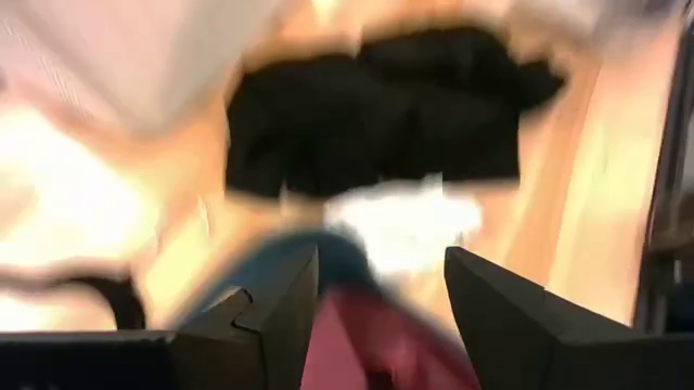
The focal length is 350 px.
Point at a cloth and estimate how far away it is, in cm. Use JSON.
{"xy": [401, 113], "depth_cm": 31.8}
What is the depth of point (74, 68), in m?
0.279
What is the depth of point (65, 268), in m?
0.317
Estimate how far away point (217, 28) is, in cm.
38.0
